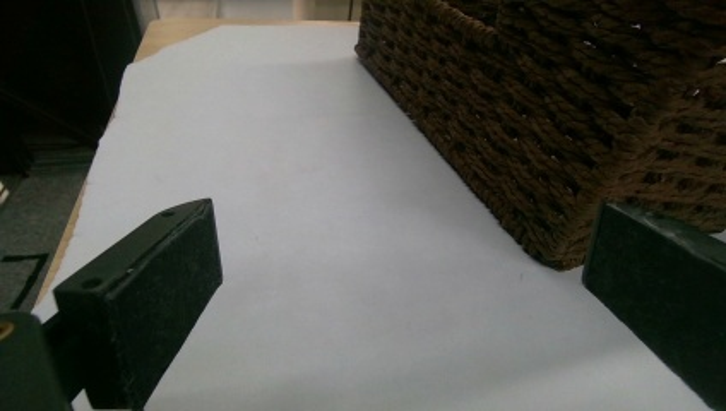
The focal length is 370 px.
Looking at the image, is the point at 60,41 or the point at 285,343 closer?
the point at 285,343

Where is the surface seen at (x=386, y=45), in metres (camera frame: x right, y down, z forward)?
(0.021, -0.133, 0.308)

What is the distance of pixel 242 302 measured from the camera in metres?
0.15

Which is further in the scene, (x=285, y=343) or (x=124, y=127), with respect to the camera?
(x=124, y=127)

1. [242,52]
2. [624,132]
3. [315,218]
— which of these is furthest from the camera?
[242,52]

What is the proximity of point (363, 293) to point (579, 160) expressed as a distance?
0.11 m

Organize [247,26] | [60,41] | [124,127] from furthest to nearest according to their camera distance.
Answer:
[60,41]
[247,26]
[124,127]

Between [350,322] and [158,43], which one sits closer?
[350,322]

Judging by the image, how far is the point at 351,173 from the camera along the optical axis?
227 millimetres

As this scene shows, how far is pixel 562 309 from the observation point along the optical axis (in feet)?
0.54

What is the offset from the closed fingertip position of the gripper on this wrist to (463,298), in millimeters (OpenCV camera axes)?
(34, 35, 51)

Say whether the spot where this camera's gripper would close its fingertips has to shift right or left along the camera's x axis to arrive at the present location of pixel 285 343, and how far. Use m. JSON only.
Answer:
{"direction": "left", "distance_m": 0.040}

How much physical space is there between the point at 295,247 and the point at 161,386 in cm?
7.6

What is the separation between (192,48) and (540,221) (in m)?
0.35

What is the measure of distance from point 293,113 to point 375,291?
0.17m

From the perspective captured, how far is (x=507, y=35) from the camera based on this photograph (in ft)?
0.60

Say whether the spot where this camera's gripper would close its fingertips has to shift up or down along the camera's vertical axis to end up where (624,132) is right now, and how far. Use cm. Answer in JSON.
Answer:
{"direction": "up", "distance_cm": 3.4}

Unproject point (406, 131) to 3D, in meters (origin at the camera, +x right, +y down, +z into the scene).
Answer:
(0.033, -0.054, 0.273)

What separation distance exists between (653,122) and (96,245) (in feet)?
0.76

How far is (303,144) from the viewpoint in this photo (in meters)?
0.25

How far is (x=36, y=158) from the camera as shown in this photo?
1.31m

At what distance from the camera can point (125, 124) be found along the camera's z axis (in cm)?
24.7

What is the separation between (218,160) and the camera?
226 mm

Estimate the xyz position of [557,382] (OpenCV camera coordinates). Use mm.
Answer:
(74, 67, 138)

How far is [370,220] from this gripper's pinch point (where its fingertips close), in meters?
0.09

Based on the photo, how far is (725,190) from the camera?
0.597 ft

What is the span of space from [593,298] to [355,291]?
110mm
